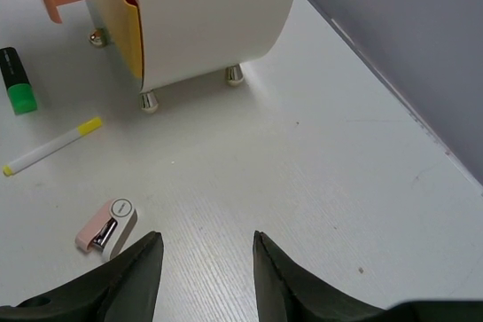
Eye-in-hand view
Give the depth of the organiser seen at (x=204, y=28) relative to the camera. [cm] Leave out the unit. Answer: 33.0
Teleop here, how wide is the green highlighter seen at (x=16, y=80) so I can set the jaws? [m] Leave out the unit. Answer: 0.027
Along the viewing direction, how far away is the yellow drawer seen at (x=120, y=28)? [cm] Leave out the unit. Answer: 33.3
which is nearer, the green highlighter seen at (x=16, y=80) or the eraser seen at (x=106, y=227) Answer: eraser
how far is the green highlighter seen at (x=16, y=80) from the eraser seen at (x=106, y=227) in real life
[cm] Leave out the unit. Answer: 23.5
